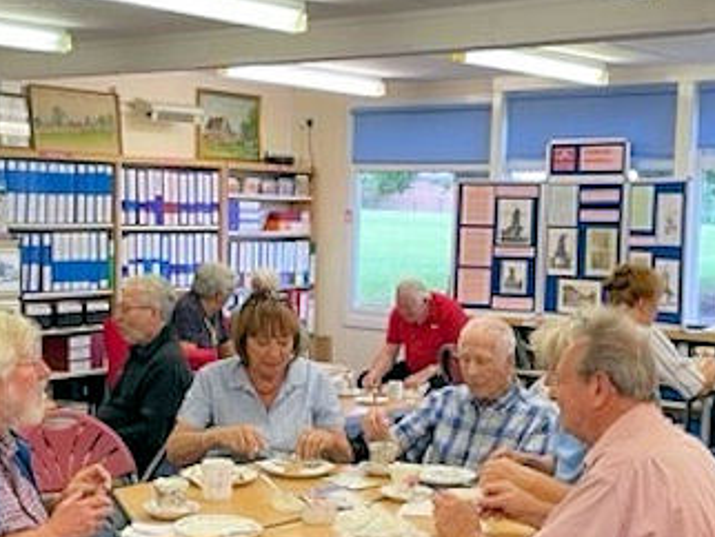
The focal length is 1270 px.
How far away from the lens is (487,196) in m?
9.19

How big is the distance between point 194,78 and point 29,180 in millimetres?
1892

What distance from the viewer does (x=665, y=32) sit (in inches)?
232

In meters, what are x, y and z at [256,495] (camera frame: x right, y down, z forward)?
(-0.27, 0.60, 3.31)

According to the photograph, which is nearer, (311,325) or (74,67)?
(74,67)

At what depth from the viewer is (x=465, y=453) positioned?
3726 millimetres

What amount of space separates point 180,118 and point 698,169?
3731 mm

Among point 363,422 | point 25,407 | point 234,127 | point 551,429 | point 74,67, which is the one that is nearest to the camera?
point 25,407

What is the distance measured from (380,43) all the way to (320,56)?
0.39 metres

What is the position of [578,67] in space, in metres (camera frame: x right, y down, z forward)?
(1.44, -1.31, 8.46)

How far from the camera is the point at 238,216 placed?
9.88m

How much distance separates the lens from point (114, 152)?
8.88 m

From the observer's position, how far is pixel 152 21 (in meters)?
7.05

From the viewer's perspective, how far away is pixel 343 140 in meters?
10.6

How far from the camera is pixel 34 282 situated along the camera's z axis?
319 inches

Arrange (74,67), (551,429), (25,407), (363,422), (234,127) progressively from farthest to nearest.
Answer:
(234,127) → (74,67) → (363,422) → (551,429) → (25,407)

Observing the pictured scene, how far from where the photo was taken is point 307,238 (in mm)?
10595

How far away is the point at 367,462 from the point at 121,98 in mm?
5827

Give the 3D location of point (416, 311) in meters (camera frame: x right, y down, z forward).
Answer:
(0.32, 0.24, 6.97)

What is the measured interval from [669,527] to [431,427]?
1533 mm

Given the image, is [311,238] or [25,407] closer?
[25,407]

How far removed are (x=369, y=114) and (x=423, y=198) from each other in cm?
82

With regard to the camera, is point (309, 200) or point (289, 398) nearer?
point (289, 398)
